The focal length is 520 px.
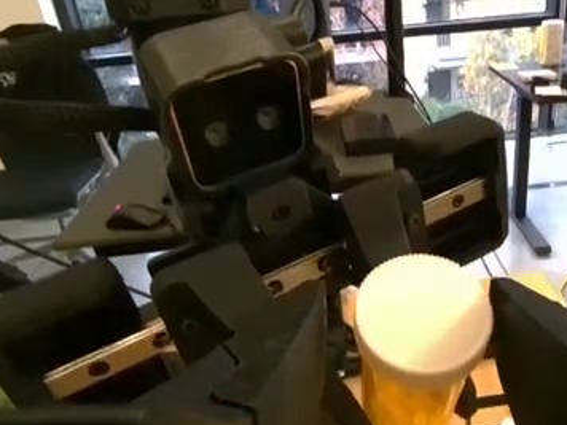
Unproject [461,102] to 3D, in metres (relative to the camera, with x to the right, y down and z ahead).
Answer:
(1.278, -0.793, 3.562)

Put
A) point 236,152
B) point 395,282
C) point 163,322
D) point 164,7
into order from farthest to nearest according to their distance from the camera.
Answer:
point 164,7
point 236,152
point 163,322
point 395,282

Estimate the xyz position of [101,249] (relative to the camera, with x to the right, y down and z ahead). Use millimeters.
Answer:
(-333, 68, 1025)

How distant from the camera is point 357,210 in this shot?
6.65 inches

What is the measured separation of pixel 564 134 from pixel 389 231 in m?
4.005

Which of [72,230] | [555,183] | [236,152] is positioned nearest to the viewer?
[236,152]

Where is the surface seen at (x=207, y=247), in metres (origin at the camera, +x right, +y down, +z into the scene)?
(-0.023, 0.011, 0.172)

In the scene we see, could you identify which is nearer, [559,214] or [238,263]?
[238,263]

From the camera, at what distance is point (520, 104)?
90.52 inches

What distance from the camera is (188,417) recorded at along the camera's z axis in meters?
0.044

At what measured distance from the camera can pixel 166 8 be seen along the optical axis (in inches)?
8.42

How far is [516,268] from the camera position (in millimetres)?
2244

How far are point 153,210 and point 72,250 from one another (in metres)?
0.158

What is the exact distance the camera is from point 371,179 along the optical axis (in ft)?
0.614

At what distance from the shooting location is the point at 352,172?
0.190m

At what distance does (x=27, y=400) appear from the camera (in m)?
0.171

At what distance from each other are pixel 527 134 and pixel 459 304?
8.471 feet

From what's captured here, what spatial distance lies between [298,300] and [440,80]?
146.15 inches

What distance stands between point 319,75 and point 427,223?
0.070 metres

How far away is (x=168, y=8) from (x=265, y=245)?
0.108 metres

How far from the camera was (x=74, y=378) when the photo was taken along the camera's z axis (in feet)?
0.553

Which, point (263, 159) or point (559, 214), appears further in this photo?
point (559, 214)

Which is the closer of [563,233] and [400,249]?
[400,249]
